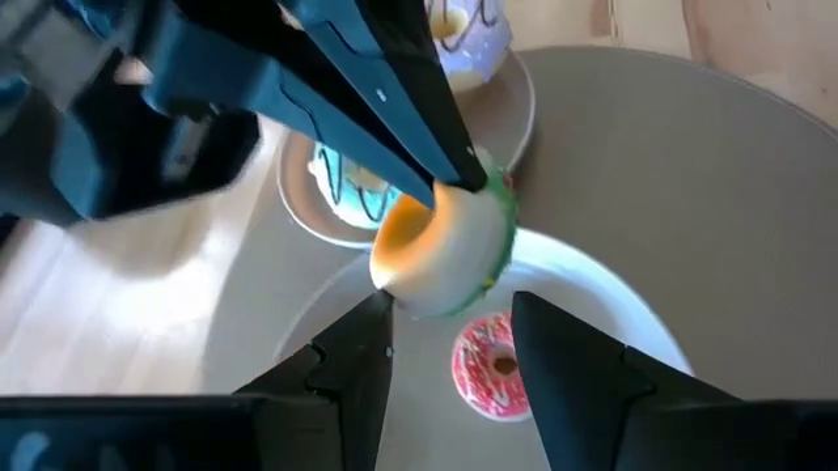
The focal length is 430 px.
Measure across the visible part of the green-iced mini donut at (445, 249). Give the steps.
Actual size ≈ 4.2 cm
Edges: (378, 288), (514, 198)
Size in the image = √((514 - 378)² + (288 - 198)²) = 163 px
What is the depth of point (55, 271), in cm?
38.4
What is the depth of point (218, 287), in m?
0.307
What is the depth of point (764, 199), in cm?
20.8
